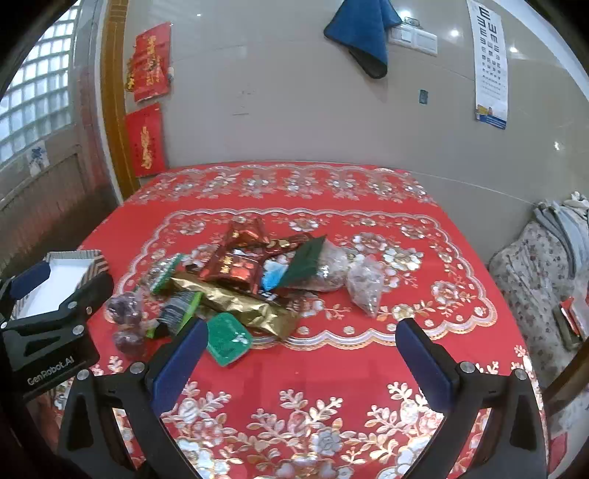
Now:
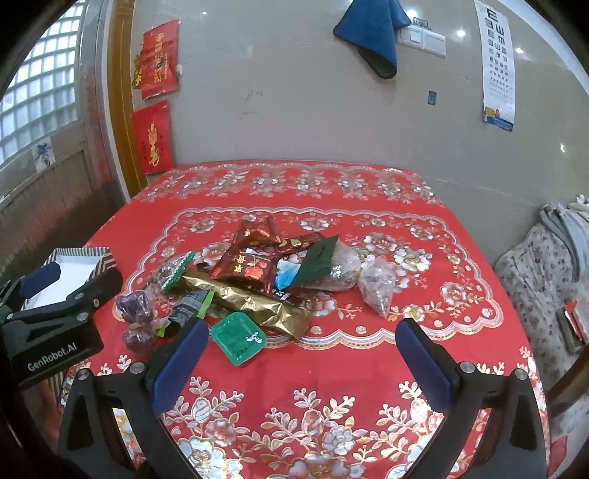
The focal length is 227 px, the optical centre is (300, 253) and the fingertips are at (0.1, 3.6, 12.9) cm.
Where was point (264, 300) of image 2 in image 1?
[251, 301]
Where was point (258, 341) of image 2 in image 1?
[244, 342]
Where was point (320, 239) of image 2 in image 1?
[309, 240]
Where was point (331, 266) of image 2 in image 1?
[318, 266]
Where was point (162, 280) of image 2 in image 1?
[150, 282]
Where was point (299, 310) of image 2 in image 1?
[286, 311]
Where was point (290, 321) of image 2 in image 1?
[276, 321]
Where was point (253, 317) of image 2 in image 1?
[240, 318]
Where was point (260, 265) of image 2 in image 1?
[246, 266]
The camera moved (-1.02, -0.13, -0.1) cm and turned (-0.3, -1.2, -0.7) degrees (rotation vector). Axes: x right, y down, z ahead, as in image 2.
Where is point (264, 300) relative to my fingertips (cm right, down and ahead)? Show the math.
Same point in image 1: (251, 301)
Lens distortion: small
Without the rotation = (251, 301) rotated by (0.3, 1.2, 0.7) degrees = (255, 299)
Shift in x = 255 - 264 = -9 px, too small to triangulate
Estimated depth ≈ 23.1 cm
Right of the camera = (x - centre x) · depth / focal length = (264 - 300) · 23.1 / 227 = -3.7 cm
Down from the camera = (y - centre y) · depth / focal length = (300 - 253) · 23.1 / 227 = 4.8 cm
From the fingertips = (right, down, depth) - fingertips = (-3.7, 4.8, 23.1) - (0.1, 3.6, 12.9) = (-3.8, 1.2, 10.2) cm
Between the fingers? no
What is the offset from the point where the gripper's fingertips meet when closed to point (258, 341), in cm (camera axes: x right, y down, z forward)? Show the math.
Same point in image 1: (244, 342)
Lens distortion: too large to triangulate
Estimated depth ≈ 20.6 cm
Right of the camera ≈ -4.1 cm
Down from the camera ≈ 8.5 cm
From the fingertips = (right, down, depth) - fingertips = (-4.1, 8.5, 20.6) - (0.1, 3.6, 12.9) = (-4.2, 4.9, 7.7) cm
Between the fingers? no
